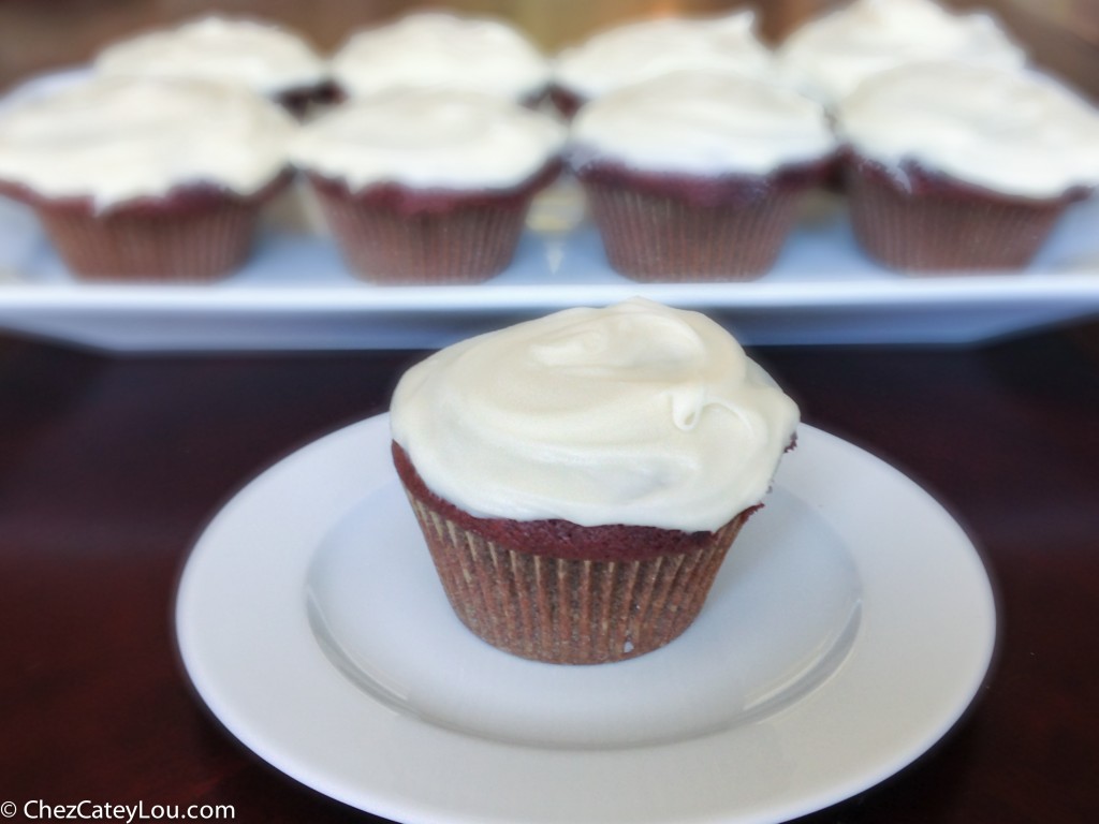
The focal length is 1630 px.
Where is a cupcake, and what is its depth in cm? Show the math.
Pixel: (586, 473)
Edges: (430, 553), (771, 381)
Span in the image = √((771 − 430)² + (553 − 381)²) = 382 px
Actual span ≈ 7.2 cm
Distance from the camera = focal length × actual span ÷ span in the image = 1630 × 7.2 ÷ 382 = 30.7 cm
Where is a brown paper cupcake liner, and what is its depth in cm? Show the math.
Pixel: (570, 592)
Edges: (442, 583), (702, 602)
Span in the image = √((702 − 442)² + (602 − 583)²) = 261 px
Actual span ≈ 5.1 cm
Distance from the camera = focal length × actual span ÷ span in the image = 1630 × 5.1 ÷ 261 = 31.9 cm
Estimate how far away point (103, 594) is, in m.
0.33
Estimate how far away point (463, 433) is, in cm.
30.6
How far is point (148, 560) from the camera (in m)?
0.34
